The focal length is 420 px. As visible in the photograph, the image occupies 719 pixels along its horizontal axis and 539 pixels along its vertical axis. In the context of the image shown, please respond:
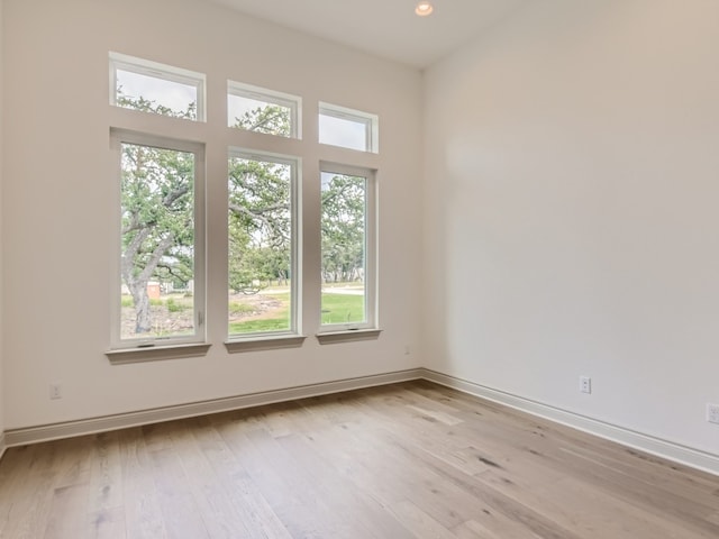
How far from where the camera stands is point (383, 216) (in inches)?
166

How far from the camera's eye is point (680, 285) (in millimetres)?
2492

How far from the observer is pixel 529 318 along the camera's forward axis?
11.1 feet

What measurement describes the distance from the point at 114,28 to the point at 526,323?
3824 mm

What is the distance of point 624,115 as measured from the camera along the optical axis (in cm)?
277

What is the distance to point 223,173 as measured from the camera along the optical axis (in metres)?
3.40

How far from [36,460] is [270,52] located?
134 inches

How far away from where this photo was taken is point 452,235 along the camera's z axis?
162 inches

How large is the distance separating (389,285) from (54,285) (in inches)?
109

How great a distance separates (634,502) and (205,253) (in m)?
3.17

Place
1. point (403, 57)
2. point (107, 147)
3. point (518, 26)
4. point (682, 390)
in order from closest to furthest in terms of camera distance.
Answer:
1. point (682, 390)
2. point (107, 147)
3. point (518, 26)
4. point (403, 57)

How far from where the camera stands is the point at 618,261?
2783 mm

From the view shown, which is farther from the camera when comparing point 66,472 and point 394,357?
point 394,357

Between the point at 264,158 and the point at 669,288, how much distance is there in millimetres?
3157

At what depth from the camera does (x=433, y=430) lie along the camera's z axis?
117 inches

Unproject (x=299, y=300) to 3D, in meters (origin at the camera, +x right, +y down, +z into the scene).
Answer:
(-0.55, 0.28, 3.80)

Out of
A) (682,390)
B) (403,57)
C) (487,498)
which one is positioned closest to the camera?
(487,498)

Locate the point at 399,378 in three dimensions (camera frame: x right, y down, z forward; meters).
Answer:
(0.42, 1.14, 4.33)

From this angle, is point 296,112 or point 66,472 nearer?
point 66,472

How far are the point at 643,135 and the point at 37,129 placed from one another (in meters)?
3.94

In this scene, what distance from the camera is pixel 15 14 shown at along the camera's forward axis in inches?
105

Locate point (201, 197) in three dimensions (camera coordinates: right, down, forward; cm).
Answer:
(-128, -59, 336)
